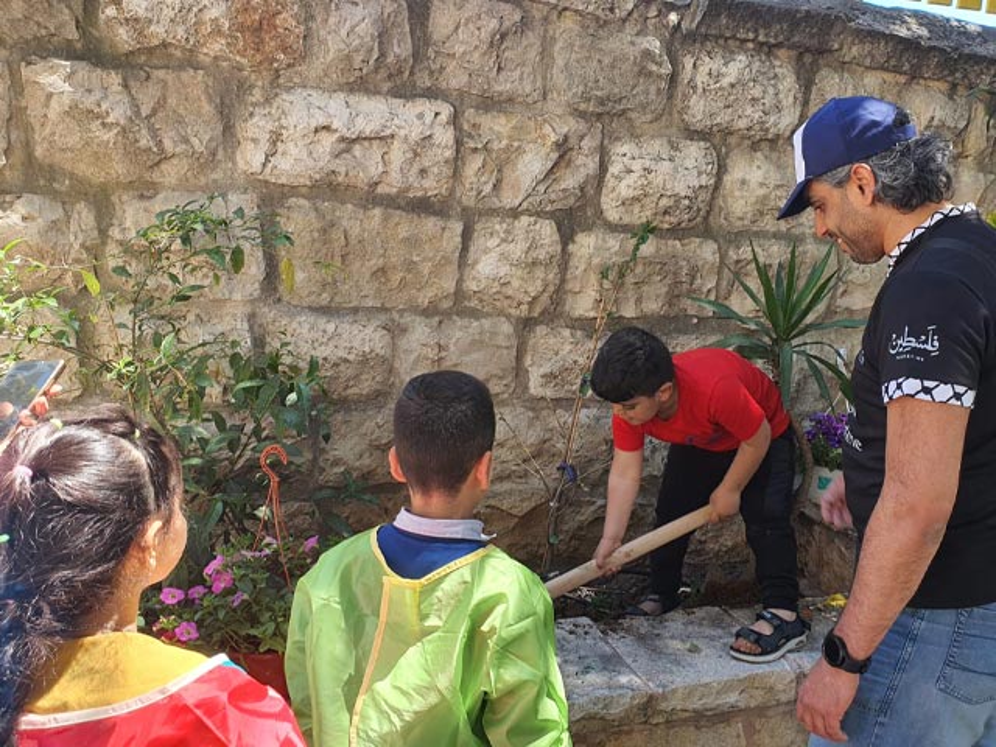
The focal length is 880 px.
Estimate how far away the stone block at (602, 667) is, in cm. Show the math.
Edges: (577, 617), (577, 728)
True size: about 31.2 cm
Size in the image = 728 - 617 = 111 px
Distance = focal length * true size / size in the image = 880 * 31.2 / 111 = 247.4 cm
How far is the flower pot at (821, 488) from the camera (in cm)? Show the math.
Edges: (837, 469), (814, 504)
True size: about 15.5 cm
Size in the image = sqrt((837 - 814)^2 + (504 - 469)^2) = 42 px
Distance = focal length * true size / size in the image = 880 * 15.5 / 42 = 324.8 cm
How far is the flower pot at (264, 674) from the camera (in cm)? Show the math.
Edges: (229, 654), (288, 695)
True size: about 19.3 cm
Size in the image = sqrt((288 - 229)^2 + (695 - 654)^2) = 72 px
Distance = focal length * true size / size in the image = 880 * 19.3 / 72 = 235.9 cm
